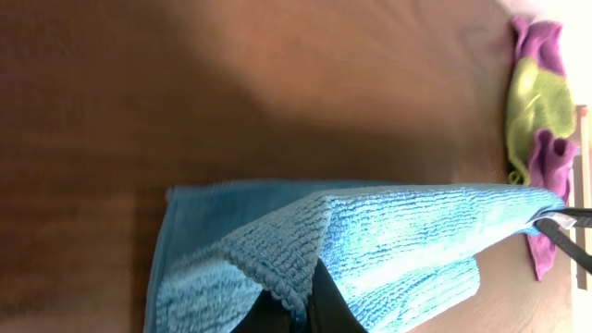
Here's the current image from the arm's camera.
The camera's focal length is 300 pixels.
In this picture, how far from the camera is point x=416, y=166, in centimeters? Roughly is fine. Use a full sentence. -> The estimated depth of point x=416, y=166 from the camera is 28 centimeters.
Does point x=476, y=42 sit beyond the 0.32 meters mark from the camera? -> Yes
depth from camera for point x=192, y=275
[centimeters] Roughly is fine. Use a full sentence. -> Point x=192, y=275 is at a depth of 13 centimeters.
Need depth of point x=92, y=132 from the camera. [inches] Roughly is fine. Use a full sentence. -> Relative to the camera, point x=92, y=132 sits at a depth of 5 inches.
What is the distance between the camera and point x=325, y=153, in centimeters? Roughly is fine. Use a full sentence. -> In camera coordinates, point x=325, y=153 has a depth of 20 centimeters.
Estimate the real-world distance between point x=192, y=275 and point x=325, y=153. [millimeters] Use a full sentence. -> The distance of point x=192, y=275 from point x=325, y=153 is about 111 millimeters.
